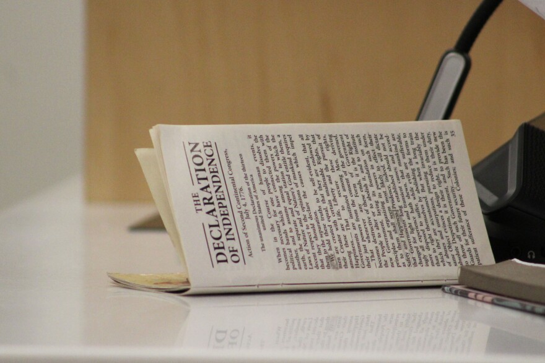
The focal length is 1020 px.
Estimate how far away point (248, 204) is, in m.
0.48
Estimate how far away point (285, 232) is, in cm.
48.0
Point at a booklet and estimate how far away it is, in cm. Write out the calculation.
Location: (313, 207)
Edges: (158, 207), (477, 204)
Apparent size = sqrt((477 - 158)^2 + (207 - 204)^2) = 319 px
Physical size ≈ 15.3 cm
Depth = focal length * physical size / apparent size = 1020 * 15.3 / 319 = 48.9 cm
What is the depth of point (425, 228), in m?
0.50
